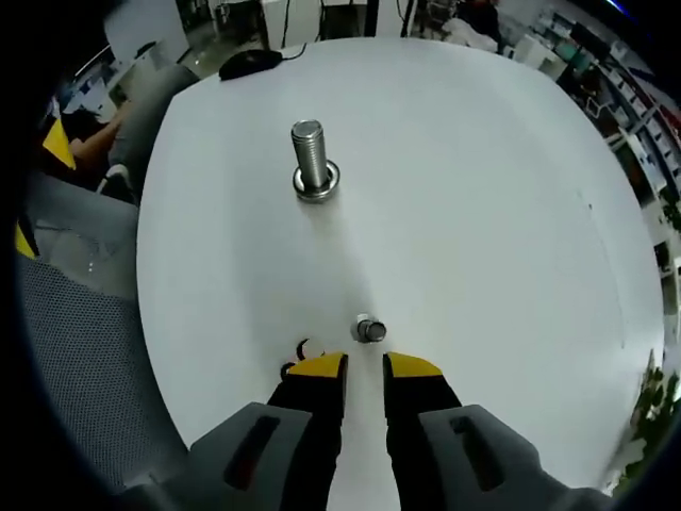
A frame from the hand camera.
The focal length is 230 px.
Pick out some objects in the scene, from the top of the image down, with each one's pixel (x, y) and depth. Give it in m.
small metal bolt: [308, 138], 0.113 m
large silver bolt: [316, 178], 0.149 m

